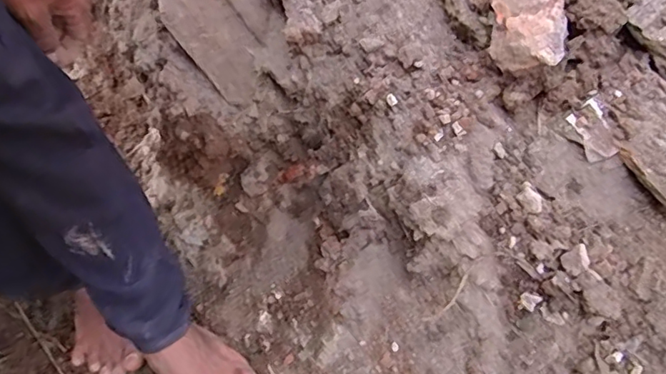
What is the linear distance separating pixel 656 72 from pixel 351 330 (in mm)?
415

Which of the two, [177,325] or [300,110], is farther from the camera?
[177,325]

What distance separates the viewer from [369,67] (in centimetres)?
52.0

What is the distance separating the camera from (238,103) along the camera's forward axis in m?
0.63

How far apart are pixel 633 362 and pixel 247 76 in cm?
49.8

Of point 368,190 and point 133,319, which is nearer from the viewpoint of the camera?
point 368,190

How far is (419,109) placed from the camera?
0.49m

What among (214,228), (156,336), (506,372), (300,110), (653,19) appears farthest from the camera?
(214,228)

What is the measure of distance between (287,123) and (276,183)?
8.2cm

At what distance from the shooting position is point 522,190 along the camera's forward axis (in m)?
0.48

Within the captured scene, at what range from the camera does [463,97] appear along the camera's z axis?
0.48 metres

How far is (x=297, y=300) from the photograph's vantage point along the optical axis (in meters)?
0.64

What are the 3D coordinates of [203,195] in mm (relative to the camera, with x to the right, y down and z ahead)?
(-169, 11, 736)

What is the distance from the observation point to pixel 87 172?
542 millimetres

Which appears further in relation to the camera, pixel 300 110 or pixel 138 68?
pixel 138 68

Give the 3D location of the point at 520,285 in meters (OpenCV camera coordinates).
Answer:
(0.185, 0.096, 0.501)

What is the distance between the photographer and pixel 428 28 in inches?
19.52

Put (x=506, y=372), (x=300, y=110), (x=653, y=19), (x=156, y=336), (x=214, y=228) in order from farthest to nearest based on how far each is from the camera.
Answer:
(x=214, y=228) > (x=156, y=336) > (x=300, y=110) > (x=506, y=372) > (x=653, y=19)

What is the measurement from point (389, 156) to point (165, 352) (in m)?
0.37

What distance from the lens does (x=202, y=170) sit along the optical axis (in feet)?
2.20

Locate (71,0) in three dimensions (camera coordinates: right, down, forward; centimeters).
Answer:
(-24.7, -17.9, 54.5)

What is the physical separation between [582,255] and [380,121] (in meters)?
0.23

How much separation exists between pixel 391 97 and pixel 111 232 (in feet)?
1.06
